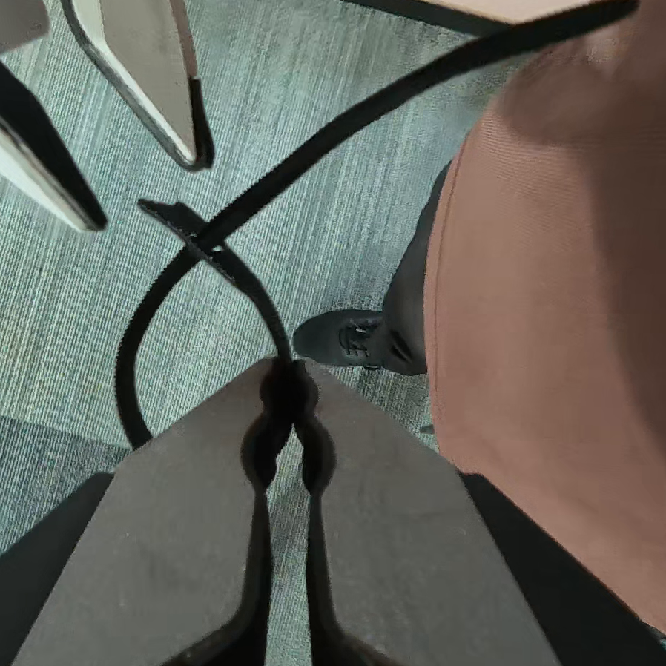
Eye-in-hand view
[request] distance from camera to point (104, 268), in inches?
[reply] 45.4in.
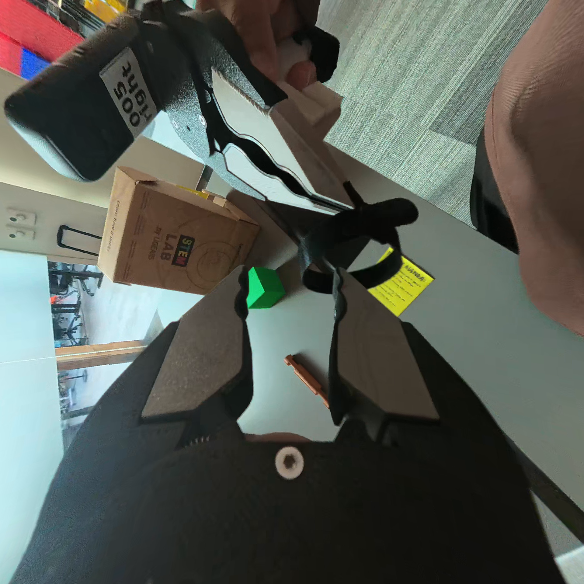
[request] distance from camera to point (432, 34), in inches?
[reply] 40.0in.
